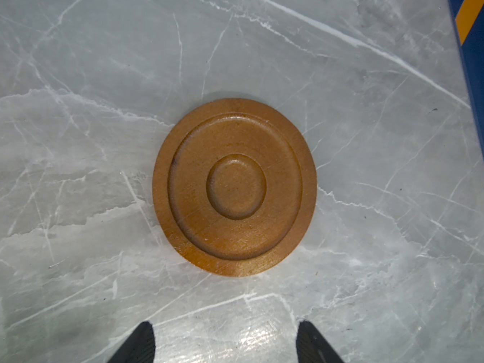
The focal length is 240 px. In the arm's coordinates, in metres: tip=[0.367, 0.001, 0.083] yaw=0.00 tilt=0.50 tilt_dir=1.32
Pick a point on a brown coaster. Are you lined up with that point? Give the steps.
Brown coaster: at (234, 185)
Where the gripper would land: (208, 276)
Error right in the picture ≈ 0.018 m
Error up in the picture ≈ 0.058 m
Picture right, in the arm's axes = (cos(yaw), sin(yaw)) = (cos(0.00), sin(0.00)) = (1.000, 0.000)
Picture up, in the arm's axes = (-sin(yaw), cos(yaw)) = (0.000, 1.000)
Move = error right * picture right + error up * picture up = 0.018 * (1.000, 0.000) + 0.058 * (0.000, 1.000) = (0.018, 0.058) m
Goal = tip + move = (0.367, 0.001) + (0.018, 0.058) = (0.385, 0.059) m
Length of the move = sqrt(0.018^2 + 0.058^2) = 0.061 m
Lined up (within 0.02 m)? 0.061 >= 0.02, so no
